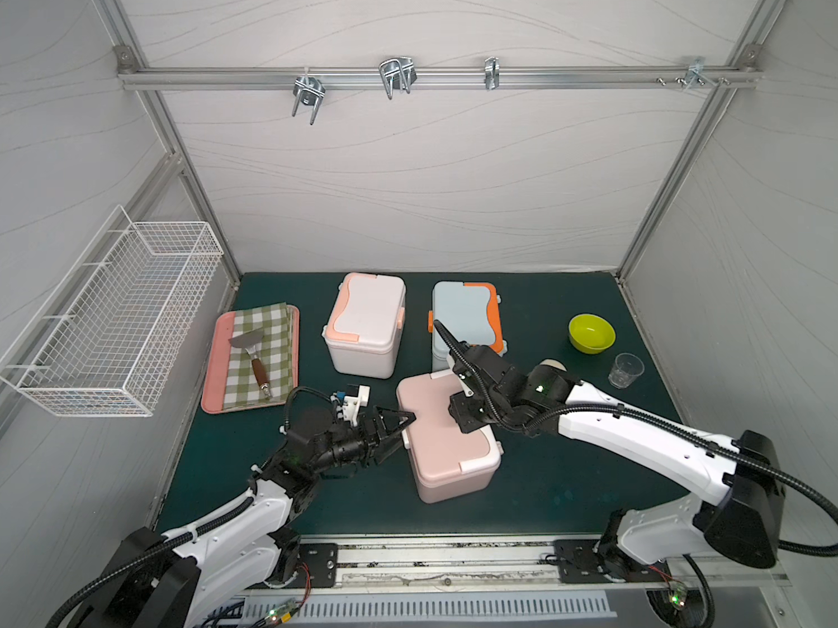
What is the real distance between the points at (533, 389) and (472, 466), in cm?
26.0
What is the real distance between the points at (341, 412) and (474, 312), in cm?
38.3
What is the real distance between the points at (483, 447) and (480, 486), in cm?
13.2
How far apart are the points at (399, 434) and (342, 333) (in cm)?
30.3
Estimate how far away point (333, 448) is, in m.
0.69
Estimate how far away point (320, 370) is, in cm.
102.0
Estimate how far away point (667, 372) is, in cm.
108.2
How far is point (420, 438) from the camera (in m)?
0.75
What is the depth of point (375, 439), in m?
0.69
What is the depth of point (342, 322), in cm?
92.9
